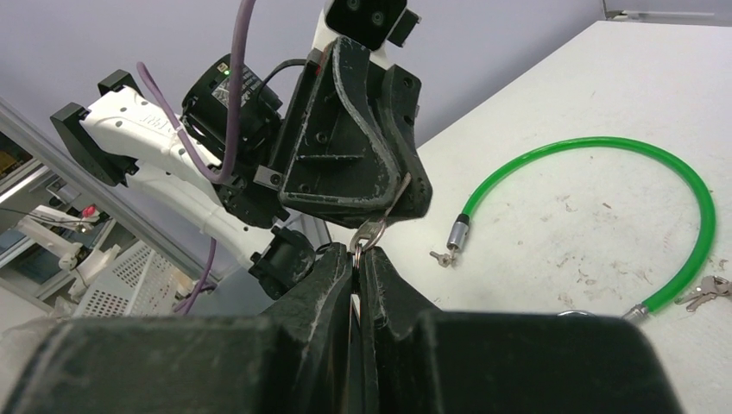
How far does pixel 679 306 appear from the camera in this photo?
0.338m

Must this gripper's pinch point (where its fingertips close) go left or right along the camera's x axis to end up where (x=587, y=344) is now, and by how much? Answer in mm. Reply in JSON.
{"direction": "right", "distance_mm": 22}

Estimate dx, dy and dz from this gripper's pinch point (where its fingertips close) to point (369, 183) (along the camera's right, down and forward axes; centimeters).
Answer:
(0.6, -2.8, 1.1)

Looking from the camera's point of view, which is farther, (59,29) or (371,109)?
(59,29)

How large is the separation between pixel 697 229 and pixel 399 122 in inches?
14.78

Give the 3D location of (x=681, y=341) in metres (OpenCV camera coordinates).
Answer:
(0.276, 0.117, 0.320)

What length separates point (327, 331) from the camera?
7.0 centimetres

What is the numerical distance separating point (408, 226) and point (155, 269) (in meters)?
0.555

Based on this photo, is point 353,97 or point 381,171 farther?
point 353,97

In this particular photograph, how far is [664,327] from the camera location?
33.4 cm

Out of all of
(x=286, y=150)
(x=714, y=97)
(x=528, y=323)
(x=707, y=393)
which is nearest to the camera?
(x=528, y=323)

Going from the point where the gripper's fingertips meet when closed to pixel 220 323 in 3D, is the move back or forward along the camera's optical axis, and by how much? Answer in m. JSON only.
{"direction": "back", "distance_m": 0.116}

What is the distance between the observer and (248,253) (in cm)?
49.4

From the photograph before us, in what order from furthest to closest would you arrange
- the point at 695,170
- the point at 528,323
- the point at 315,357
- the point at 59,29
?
the point at 59,29 → the point at 695,170 → the point at 315,357 → the point at 528,323

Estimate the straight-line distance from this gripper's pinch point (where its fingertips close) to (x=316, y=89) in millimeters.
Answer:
107

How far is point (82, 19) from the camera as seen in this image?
1.893ft

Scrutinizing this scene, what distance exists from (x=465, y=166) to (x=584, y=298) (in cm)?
32.7

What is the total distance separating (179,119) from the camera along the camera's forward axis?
0.370 m

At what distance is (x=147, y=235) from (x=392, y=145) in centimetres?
70.7

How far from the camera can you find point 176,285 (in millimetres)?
853

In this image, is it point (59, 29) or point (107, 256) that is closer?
point (59, 29)

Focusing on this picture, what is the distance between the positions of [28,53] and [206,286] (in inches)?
20.21

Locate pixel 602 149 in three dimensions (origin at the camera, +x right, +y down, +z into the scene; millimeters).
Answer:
(336, -80, 521)

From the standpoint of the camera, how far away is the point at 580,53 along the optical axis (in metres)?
0.720

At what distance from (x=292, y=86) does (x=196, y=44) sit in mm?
176

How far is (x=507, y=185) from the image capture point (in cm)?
57.3

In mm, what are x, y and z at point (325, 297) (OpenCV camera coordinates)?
(-9, 22, 90)
